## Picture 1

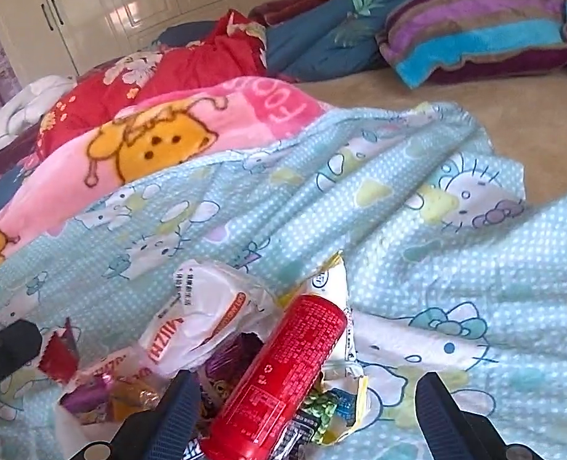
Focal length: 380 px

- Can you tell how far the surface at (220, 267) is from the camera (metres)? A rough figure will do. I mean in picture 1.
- 0.22 metres
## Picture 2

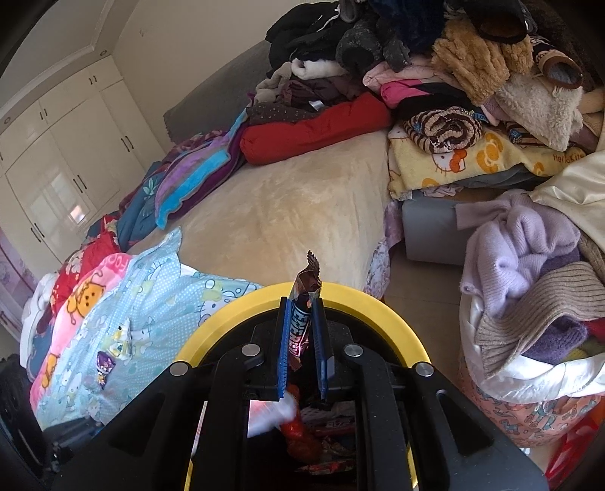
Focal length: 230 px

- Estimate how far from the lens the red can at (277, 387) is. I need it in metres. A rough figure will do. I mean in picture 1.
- 0.15 metres
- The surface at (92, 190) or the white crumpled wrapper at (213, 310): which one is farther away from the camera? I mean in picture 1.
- The surface at (92, 190)
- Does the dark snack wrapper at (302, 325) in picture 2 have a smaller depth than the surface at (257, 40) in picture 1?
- Yes
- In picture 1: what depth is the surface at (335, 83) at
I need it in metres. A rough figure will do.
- 0.71 metres
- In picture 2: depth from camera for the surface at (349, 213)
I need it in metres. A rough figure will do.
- 0.50 metres
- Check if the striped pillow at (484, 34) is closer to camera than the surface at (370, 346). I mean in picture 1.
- No
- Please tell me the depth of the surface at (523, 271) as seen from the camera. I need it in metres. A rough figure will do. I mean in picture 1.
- 0.22 metres
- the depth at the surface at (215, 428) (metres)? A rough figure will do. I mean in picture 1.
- 0.15 metres
